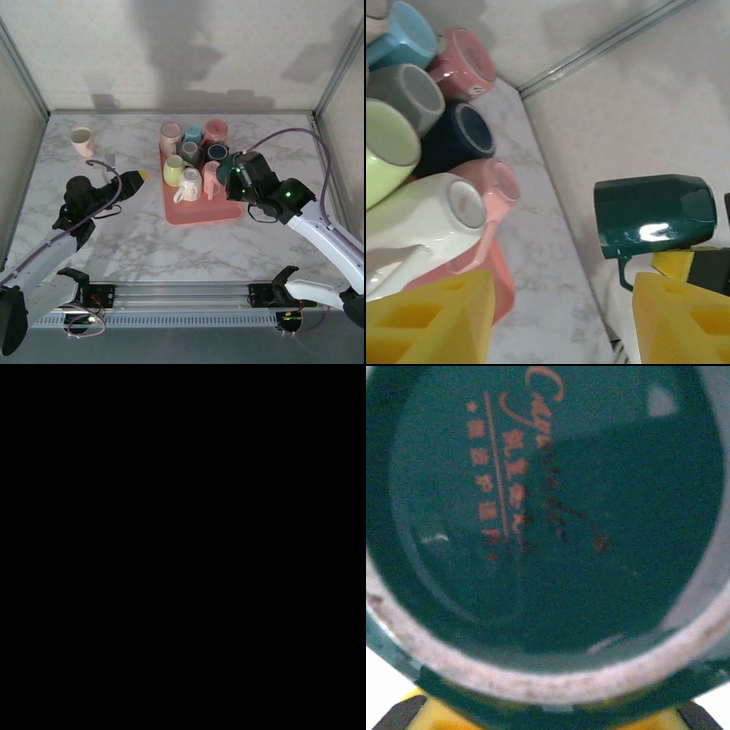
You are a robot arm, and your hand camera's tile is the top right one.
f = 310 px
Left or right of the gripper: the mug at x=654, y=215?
right
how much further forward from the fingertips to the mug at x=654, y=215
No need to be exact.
18 centimeters
